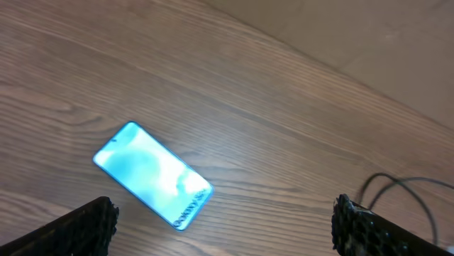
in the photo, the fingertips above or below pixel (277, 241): Above.
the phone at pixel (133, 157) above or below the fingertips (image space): Above.
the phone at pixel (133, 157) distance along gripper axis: 7.6 in.
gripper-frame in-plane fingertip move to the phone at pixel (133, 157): Left 5.1 in / down 4.0 in.
